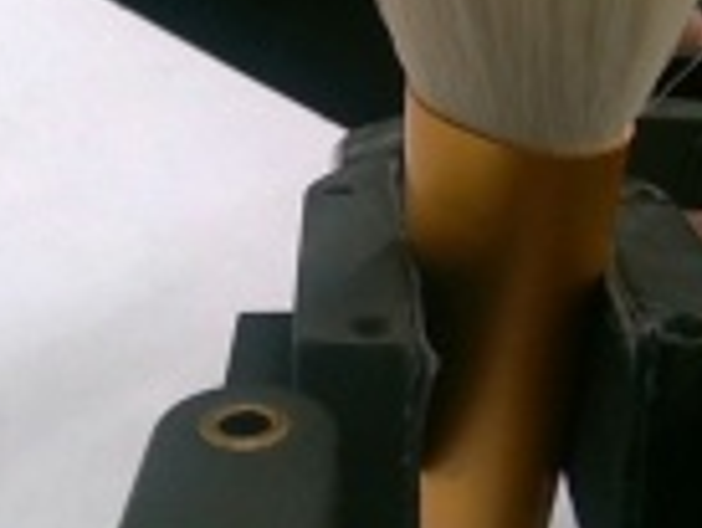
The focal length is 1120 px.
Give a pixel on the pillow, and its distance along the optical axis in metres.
I don't see a pillow.
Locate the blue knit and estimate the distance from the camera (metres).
I'd need a view that shows the blue knit, and this one doesn't.
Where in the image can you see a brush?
(509, 376)
